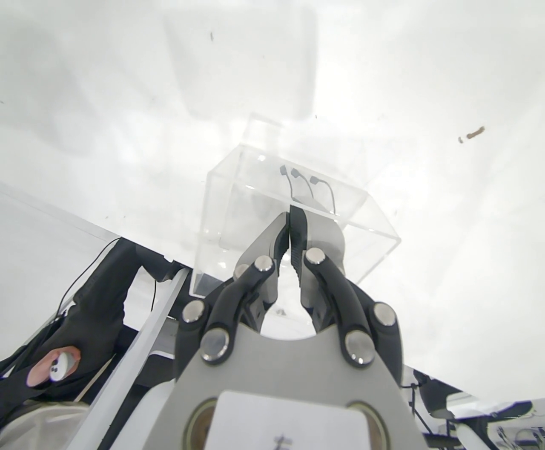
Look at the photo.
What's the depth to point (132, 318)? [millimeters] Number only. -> 1573
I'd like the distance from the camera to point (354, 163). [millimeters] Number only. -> 116
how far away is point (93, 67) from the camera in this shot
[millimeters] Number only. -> 94
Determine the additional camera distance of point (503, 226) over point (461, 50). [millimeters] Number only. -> 51
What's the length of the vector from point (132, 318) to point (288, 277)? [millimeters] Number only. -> 2078
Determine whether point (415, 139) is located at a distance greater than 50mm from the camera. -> Yes.
